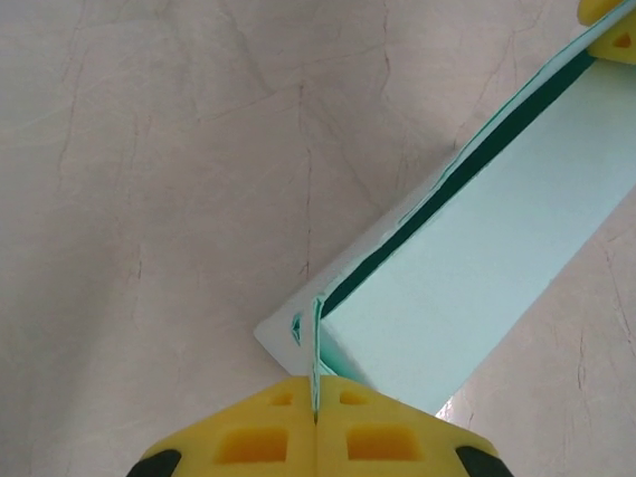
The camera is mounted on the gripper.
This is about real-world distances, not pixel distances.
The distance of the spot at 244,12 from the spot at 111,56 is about 2.9 inches.
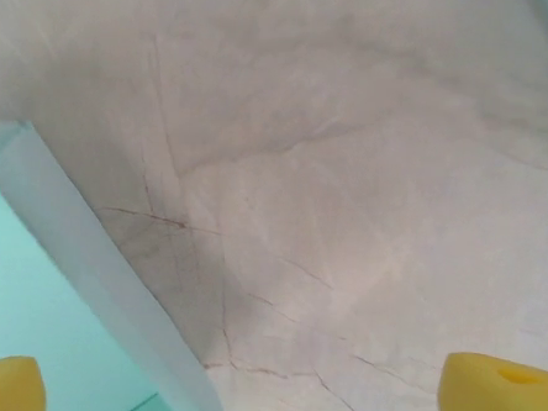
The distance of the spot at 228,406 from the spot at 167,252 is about 2.6 inches.
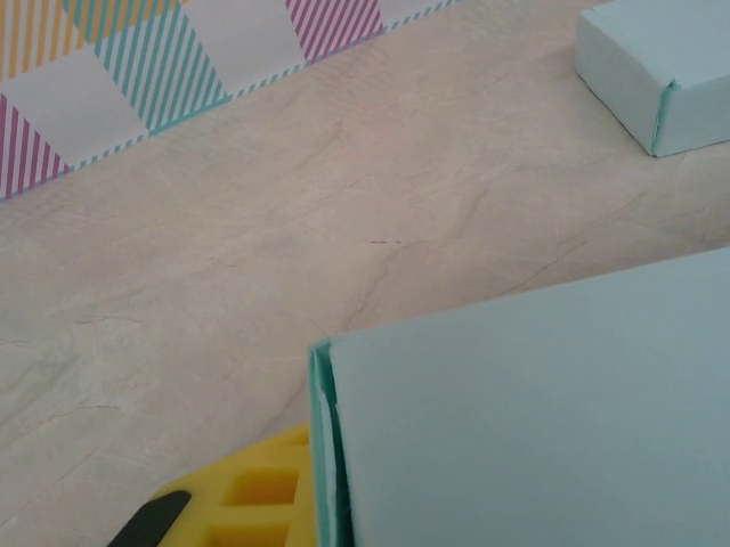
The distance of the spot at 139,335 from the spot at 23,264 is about 6.2 inches.
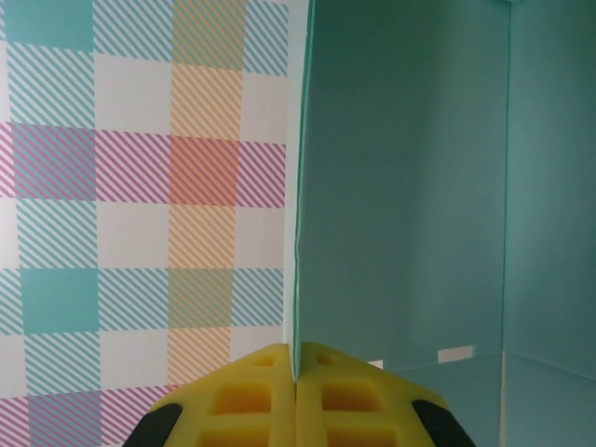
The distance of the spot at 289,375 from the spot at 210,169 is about 17.0 inches.
